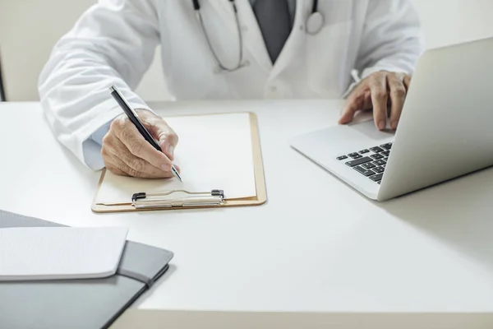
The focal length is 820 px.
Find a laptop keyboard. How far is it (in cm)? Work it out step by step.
Pixel: (369, 161)
Endpoints: (338, 159), (388, 158)
Size in pixels = √((388 − 338)² + (159 − 158)²) = 50 px
Physical size ≈ 7.1 cm
Depth = focal length × physical size ÷ size in pixels = 820 × 7.1 ÷ 50 = 116.4 cm
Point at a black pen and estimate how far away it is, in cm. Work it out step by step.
Pixel: (138, 123)
Endpoints: (111, 86), (181, 181)
Size in pixels = √((181 − 111)² + (181 − 86)²) = 118 px
Physical size ≈ 16.4 cm
Depth = focal length × physical size ÷ size in pixels = 820 × 16.4 ÷ 118 = 114.0 cm
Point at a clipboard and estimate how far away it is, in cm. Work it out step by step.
Pixel: (191, 195)
Endpoints: (94, 211), (262, 172)
Size in pixels = √((262 − 94)² + (211 − 172)²) = 172 px
Physical size ≈ 22.7 cm
Depth = focal length × physical size ÷ size in pixels = 820 × 22.7 ÷ 172 = 108.2 cm
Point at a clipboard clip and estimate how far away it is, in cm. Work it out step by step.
Pixel: (177, 199)
Endpoints: (131, 201), (223, 197)
Size in pixels = √((223 − 131)² + (201 − 197)²) = 92 px
Physical size ≈ 12.1 cm
Depth = focal length × physical size ÷ size in pixels = 820 × 12.1 ÷ 92 = 107.8 cm
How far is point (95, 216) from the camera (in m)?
1.059
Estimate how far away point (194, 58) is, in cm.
157.2
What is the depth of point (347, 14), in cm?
153.4
